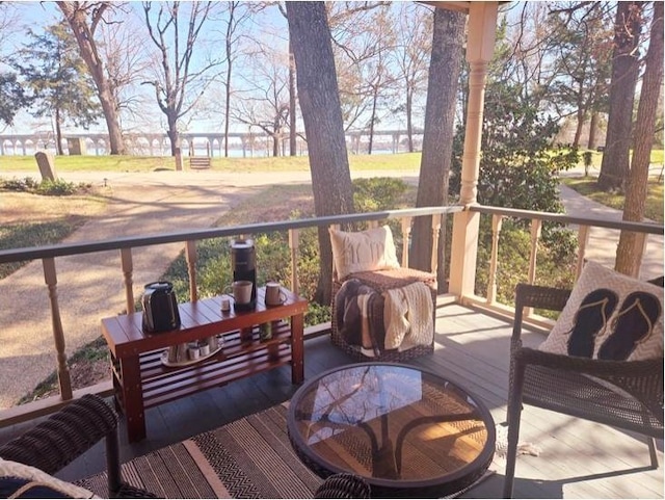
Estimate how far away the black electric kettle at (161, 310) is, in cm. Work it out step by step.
Edges: (162, 281), (161, 332)
True span: about 23.0 cm
Apparent span = sqrt((162 - 161)^2 + (332 - 281)^2) = 51 px
Focal length: about 420 px
Distance from the camera = focal length * true span / apparent span = 420 * 23.0 / 51 = 189.4 cm
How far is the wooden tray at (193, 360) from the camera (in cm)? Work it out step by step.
Edges: (159, 359), (220, 350)
True span: about 29.4 cm
Apparent span = sqrt((220 - 159)^2 + (359 - 350)^2) = 62 px
Distance from the camera = focal length * true span / apparent span = 420 * 29.4 / 62 = 199.2 cm
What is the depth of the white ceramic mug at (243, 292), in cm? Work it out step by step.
Edges: (242, 280), (242, 304)
True span: about 12.3 cm
Apparent span = 304 - 280 = 24 px
Distance from the camera = focal length * true span / apparent span = 420 * 12.3 / 24 = 215.2 cm
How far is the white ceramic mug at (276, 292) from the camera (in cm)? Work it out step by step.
Edges: (273, 281), (273, 306)
True span: about 13.2 cm
Apparent span = 306 - 281 = 25 px
Distance from the camera = focal length * true span / apparent span = 420 * 13.2 / 25 = 221.8 cm
